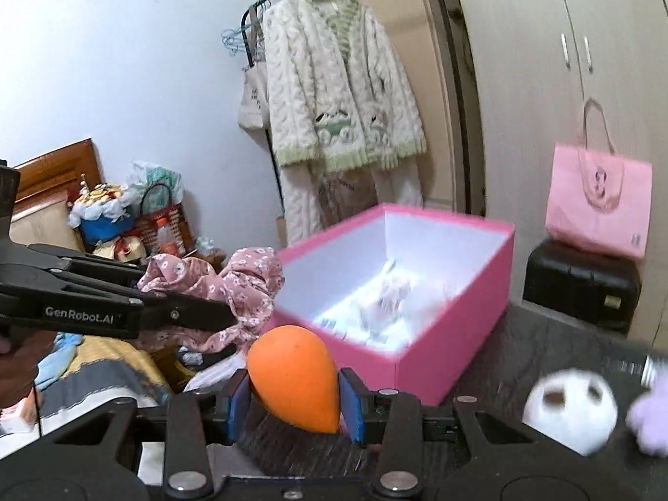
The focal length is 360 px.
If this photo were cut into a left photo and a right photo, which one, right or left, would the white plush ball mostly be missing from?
left

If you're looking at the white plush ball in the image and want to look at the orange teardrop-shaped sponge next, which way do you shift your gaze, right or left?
left

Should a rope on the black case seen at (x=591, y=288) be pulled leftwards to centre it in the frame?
yes

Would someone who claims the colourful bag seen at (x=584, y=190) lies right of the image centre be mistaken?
no

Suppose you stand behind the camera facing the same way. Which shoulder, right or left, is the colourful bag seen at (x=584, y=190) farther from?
left

